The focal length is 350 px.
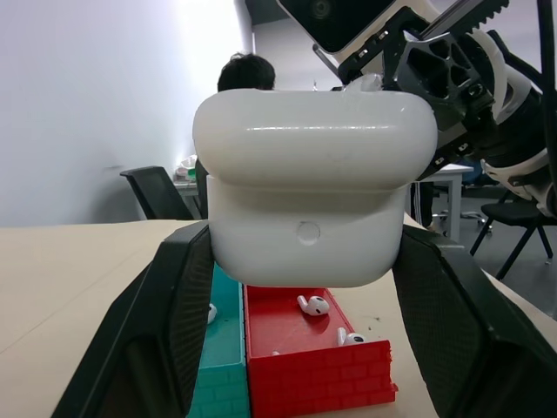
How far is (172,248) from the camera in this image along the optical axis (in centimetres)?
7.8

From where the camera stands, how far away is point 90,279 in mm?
433

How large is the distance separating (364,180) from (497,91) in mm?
105

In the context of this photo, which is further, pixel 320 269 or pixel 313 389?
pixel 313 389

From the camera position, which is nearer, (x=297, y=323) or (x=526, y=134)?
(x=526, y=134)

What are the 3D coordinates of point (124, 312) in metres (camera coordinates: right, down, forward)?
(-0.029, 0.019, 0.063)

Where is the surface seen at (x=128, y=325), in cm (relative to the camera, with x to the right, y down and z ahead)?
(-2.7, 2.1, 6.1)

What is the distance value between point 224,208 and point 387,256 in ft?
0.14

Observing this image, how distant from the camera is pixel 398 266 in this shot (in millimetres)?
92

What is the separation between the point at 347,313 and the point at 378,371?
0.429 ft

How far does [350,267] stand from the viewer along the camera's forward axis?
0.09 meters

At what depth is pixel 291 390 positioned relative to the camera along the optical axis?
7.29 inches

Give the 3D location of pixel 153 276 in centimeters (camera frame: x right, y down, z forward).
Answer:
(-2.5, 1.4, 6.8)

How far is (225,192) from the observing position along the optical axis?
84 mm

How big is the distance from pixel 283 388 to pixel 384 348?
60mm

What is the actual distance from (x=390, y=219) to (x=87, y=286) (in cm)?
42.8

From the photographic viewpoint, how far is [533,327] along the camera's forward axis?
0.06 meters

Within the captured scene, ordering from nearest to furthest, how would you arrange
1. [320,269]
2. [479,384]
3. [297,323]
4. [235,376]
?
[479,384]
[320,269]
[235,376]
[297,323]

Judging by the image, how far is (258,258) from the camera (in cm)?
8.8

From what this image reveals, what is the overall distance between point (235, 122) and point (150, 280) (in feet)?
0.12

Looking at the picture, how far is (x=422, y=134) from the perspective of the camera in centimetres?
7.2

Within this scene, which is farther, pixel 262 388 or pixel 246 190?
pixel 262 388

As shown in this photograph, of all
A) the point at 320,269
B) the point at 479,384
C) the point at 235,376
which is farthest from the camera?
the point at 235,376
